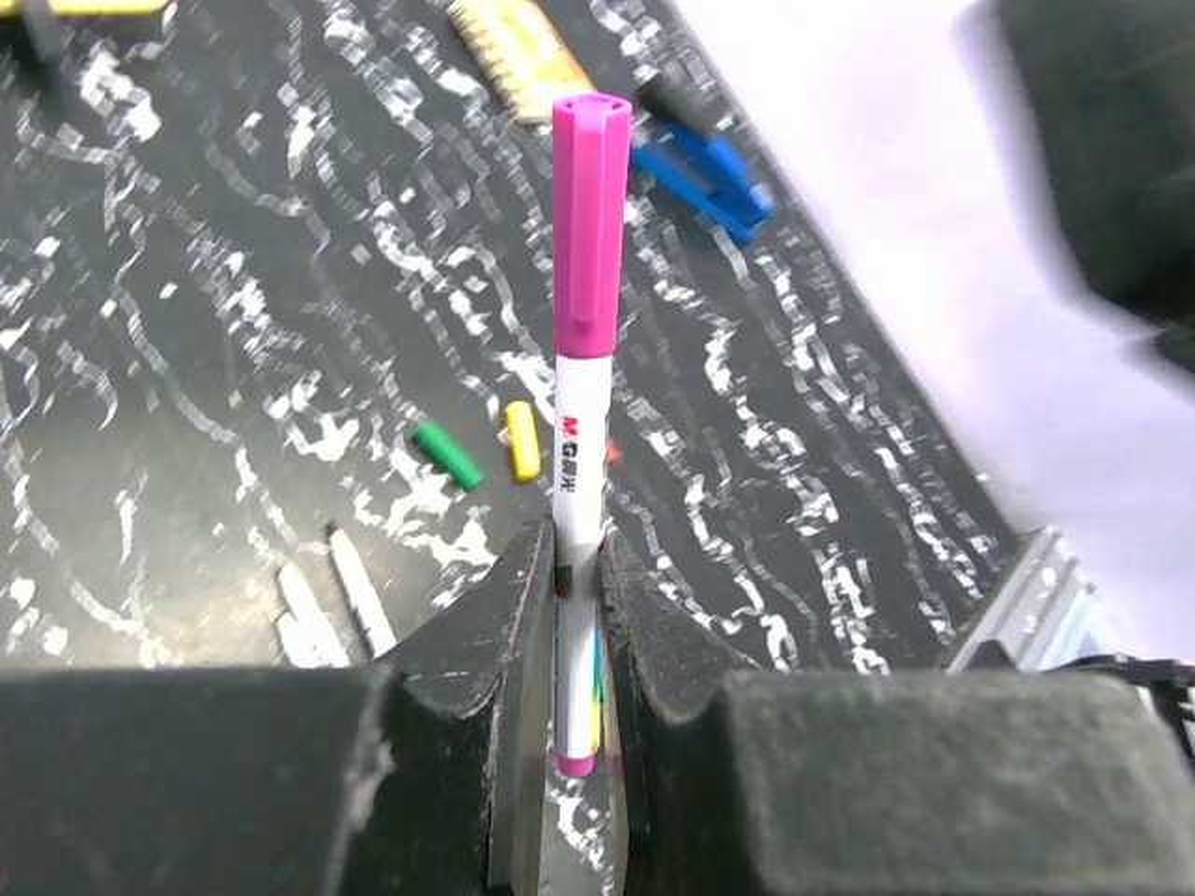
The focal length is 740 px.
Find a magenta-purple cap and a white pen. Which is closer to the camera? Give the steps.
Magenta-purple cap: at (590, 126), depth ~ 11.1 cm
White pen: at (363, 598), depth ~ 32.4 cm
Compare the depths: 11.1 < 32.4
Closer to the camera: magenta-purple cap
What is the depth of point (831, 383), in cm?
60.2
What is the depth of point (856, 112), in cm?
68.3
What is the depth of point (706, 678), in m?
0.076
